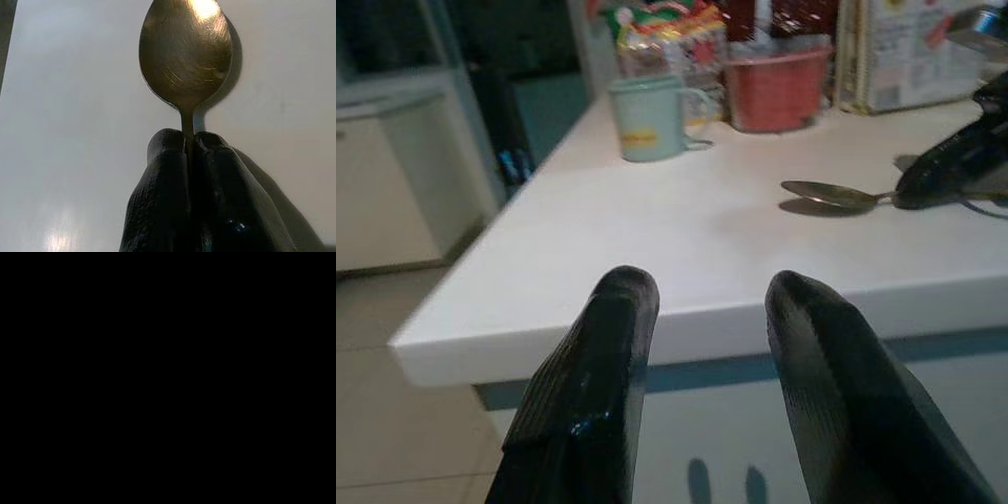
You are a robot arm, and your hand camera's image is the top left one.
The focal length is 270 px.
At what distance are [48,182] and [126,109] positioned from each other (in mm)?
45

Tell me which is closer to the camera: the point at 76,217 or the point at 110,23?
the point at 76,217

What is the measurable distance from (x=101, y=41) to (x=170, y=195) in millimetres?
103

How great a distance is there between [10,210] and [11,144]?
0.030 metres

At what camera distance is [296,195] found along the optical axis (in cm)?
9.3

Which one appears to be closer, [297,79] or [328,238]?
[328,238]

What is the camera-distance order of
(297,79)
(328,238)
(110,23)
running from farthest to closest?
(110,23) → (297,79) → (328,238)

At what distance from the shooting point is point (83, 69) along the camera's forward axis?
13.4 centimetres

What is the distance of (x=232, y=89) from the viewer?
112 millimetres

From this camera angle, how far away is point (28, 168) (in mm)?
118

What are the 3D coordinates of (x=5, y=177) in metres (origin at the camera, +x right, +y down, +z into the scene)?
(-0.072, 0.023, 0.118)

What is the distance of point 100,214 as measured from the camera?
0.339ft

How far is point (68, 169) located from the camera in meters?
0.114

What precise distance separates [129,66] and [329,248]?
10.5 centimetres

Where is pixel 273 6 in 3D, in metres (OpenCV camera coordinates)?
(0.051, -0.058, 0.128)

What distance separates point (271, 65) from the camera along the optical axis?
11.4cm

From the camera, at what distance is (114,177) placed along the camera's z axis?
0.108 meters

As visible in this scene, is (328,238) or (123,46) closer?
(328,238)

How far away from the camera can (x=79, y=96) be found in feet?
0.419

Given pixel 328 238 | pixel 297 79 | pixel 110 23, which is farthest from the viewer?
pixel 110 23

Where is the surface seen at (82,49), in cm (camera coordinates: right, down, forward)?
(-4.5, -4.1, 14.0)

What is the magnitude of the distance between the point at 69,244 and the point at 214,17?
111mm

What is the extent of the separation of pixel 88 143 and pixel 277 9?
0.109 meters
